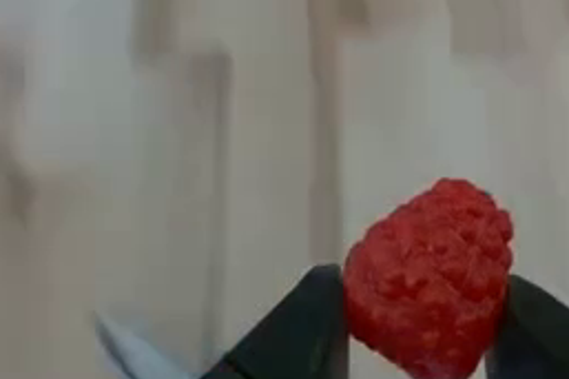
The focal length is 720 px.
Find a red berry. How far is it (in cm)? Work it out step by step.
Location: (437, 287)
Endpoints: (381, 354), (490, 197)
Span in pixels = √((490 − 381)² + (354 − 197)²) = 191 px
Real span ≈ 2.6 cm
Depth = focal length × real span / span in pixels = 720 × 2.6 / 191 = 9.8 cm
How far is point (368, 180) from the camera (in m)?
0.252
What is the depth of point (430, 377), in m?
0.093
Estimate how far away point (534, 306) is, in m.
0.091
